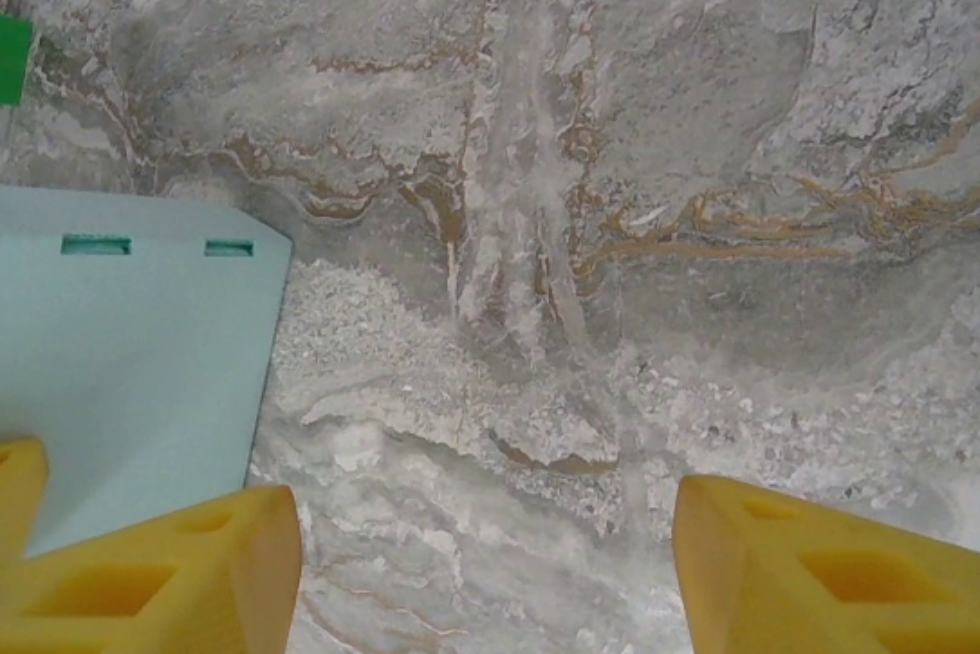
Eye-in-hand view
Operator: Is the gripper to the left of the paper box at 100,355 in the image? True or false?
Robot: False.
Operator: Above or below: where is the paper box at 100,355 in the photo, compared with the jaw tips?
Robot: Above.
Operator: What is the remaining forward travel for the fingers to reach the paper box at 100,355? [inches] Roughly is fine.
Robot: 4
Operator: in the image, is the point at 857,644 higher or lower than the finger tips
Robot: Lower.
